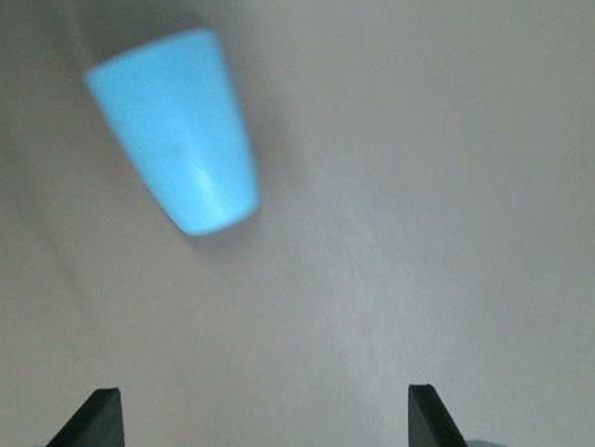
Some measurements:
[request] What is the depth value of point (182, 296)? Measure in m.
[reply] 0.345 m.
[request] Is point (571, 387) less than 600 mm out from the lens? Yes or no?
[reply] Yes.
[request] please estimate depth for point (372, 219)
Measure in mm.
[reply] 341 mm.
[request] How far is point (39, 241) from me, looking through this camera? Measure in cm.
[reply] 32.9 cm.
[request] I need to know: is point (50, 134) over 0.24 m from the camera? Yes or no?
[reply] Yes.
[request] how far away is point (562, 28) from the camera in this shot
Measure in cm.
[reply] 31.7 cm.
